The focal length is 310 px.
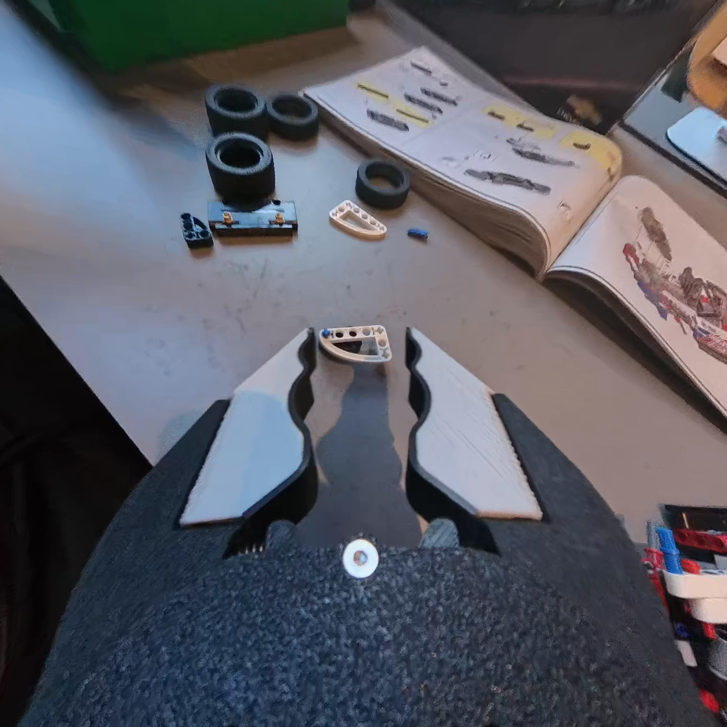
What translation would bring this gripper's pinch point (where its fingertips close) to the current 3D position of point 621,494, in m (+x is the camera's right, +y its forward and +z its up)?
(0.152, 0.027, -0.091)

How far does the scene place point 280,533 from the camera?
0.058 meters

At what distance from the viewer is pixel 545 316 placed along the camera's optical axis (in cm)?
22.6

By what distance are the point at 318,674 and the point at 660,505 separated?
0.235 m

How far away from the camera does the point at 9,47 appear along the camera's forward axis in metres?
0.235

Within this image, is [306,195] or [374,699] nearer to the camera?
[374,699]

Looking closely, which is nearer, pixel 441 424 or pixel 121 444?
pixel 441 424

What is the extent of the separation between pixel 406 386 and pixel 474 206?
0.153 meters

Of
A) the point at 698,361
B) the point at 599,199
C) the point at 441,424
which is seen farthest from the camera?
the point at 599,199

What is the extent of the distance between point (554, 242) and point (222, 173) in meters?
0.238

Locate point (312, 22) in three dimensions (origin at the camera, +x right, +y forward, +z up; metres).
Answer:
(-0.054, 0.321, 0.359)

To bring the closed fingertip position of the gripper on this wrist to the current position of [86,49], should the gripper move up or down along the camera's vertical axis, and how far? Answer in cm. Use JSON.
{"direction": "up", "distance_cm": 22.2}

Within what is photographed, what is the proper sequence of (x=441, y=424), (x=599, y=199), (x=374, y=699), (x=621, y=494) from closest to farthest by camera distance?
(x=374, y=699), (x=441, y=424), (x=621, y=494), (x=599, y=199)

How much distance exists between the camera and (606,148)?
0.938ft

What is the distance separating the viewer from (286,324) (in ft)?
0.606

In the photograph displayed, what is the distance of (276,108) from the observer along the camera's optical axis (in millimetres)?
253

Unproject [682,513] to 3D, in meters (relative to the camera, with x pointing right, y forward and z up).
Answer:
(0.179, 0.171, -0.084)

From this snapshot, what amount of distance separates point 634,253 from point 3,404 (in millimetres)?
498

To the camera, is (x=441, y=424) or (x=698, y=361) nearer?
(x=441, y=424)

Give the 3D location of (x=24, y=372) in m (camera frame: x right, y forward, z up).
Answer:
(-0.262, 0.236, -0.007)

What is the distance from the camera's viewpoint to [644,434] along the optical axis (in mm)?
200

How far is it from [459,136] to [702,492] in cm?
31.9

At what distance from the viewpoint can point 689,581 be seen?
0.402ft

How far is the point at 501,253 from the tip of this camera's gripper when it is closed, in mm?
162

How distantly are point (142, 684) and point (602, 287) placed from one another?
282 millimetres

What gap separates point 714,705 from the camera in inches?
4.73

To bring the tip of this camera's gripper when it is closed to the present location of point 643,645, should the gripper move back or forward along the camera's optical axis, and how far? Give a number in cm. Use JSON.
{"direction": "back", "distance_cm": 10.7}
